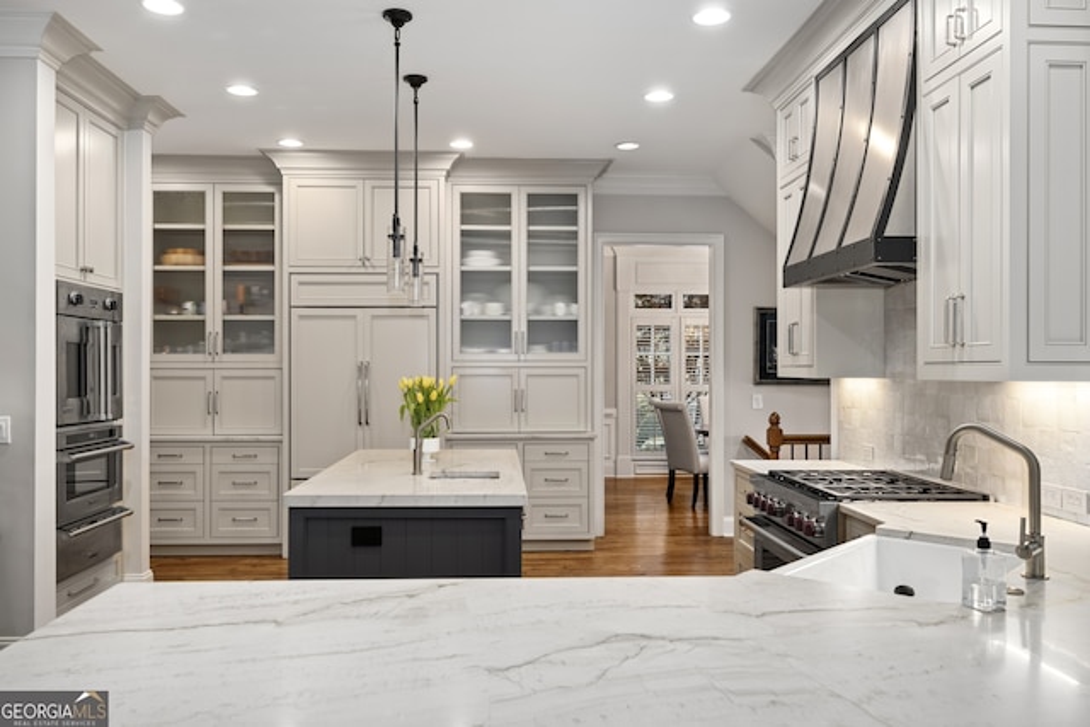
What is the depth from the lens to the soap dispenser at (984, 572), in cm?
156.1
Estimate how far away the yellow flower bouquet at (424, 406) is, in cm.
391.6
